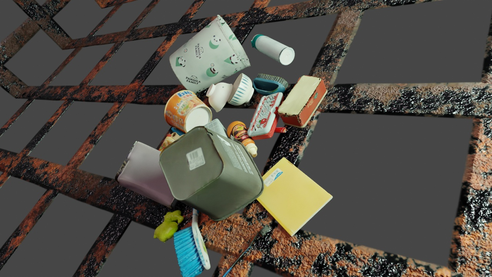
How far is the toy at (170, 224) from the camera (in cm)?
105.4
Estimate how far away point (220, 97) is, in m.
1.262
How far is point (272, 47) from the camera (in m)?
1.333
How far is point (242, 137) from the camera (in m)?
1.087
